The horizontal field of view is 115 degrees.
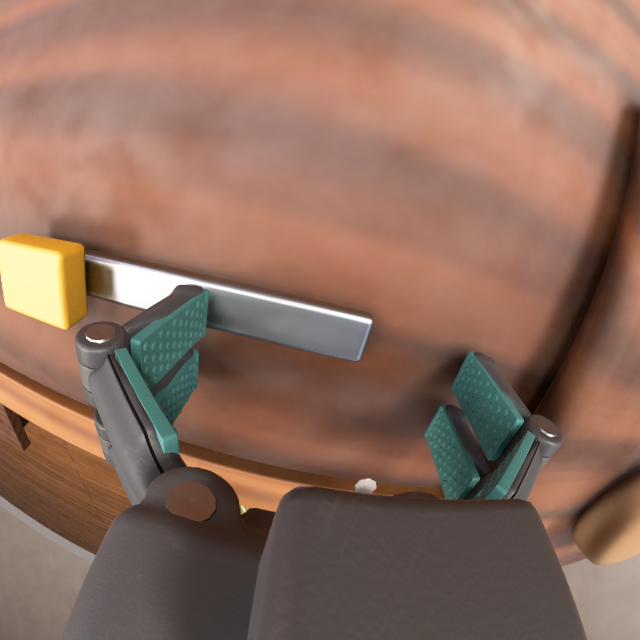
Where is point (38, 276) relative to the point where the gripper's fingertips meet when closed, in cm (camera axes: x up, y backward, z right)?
(4.0, 3.9, -12.0)

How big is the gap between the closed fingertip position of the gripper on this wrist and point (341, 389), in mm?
17

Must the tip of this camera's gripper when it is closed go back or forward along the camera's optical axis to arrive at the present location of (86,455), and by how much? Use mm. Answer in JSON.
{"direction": "forward", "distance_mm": 1865}

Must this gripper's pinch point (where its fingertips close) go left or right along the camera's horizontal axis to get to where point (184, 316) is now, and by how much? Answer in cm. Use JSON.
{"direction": "left", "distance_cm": 4.9}

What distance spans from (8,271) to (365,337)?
0.538ft

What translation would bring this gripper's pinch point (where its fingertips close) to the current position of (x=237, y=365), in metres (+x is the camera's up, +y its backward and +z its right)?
(0.001, -0.008, -0.041)

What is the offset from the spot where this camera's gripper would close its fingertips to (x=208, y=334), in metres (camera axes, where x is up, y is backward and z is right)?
(0.015, -0.002, -0.053)

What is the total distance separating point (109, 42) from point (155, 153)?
0.066 meters

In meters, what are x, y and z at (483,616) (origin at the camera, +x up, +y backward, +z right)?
(-0.024, -0.016, 0.013)

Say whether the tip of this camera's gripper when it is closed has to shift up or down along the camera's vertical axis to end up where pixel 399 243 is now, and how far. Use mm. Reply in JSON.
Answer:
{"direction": "up", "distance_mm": 51}

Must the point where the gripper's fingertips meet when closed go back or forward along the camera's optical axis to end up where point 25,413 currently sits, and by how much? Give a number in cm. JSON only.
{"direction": "forward", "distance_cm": 2.8}

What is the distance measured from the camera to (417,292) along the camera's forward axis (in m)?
0.125

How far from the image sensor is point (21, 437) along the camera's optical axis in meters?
0.765

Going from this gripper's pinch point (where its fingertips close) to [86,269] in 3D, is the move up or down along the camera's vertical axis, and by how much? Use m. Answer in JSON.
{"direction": "up", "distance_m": 0.045}

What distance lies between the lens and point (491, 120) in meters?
0.093

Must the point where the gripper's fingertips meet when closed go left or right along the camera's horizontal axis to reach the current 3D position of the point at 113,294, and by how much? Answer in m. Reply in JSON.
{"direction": "left", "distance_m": 0.095}

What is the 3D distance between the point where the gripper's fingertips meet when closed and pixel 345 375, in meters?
0.012

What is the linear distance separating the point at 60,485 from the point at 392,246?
13.382 ft

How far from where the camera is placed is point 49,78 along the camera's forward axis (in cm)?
8.3

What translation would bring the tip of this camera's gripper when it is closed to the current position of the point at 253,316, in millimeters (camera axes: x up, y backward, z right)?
(23, 11, -29)
